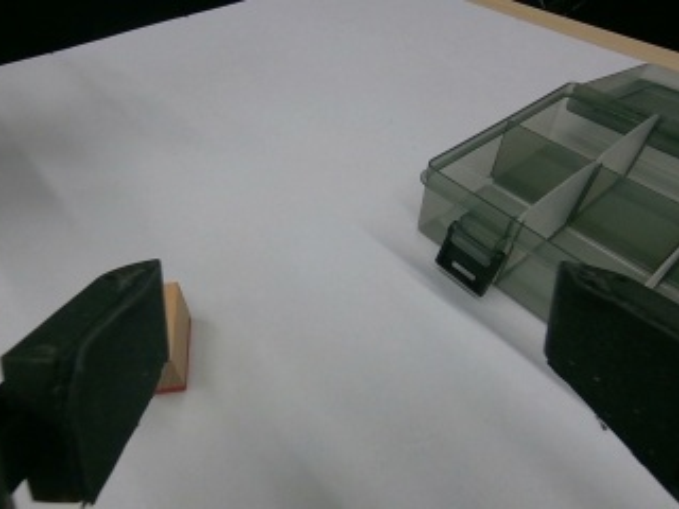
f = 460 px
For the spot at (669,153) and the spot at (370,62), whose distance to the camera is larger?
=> the spot at (370,62)
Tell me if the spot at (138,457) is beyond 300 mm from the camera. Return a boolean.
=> false
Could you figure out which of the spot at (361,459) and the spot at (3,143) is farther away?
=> the spot at (3,143)
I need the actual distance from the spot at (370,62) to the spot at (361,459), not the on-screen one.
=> roughly 308 mm
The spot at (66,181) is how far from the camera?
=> roughly 258 mm
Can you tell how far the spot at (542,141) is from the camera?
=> roughly 231 mm
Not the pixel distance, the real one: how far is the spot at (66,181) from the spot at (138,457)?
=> roughly 175 mm
